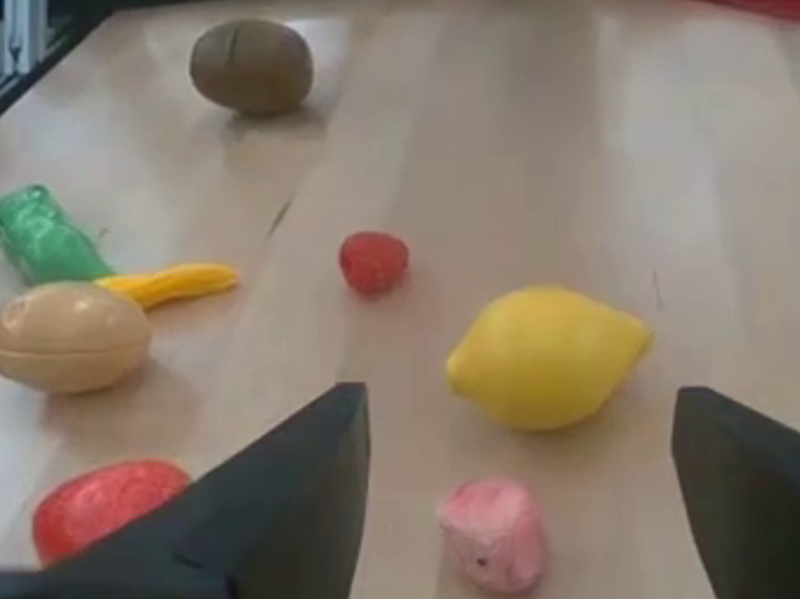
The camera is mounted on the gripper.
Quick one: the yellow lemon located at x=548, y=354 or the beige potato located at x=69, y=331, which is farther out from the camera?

The beige potato is more distant.

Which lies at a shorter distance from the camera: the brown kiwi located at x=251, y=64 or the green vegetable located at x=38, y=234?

The green vegetable is closer.

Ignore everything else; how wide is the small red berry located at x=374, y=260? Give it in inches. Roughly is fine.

Best guess: 1 inch.

